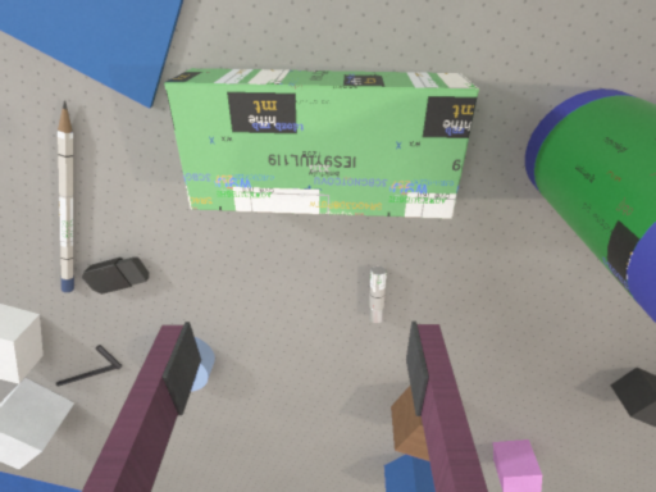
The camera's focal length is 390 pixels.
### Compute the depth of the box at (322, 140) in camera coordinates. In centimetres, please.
18.5 cm.

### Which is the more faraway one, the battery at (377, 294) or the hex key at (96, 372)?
The hex key.

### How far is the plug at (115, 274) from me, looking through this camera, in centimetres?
27.3 cm.

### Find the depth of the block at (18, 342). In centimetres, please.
29.8 cm.

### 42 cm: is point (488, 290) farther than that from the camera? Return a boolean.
False

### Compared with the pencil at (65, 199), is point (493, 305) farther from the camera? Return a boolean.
True

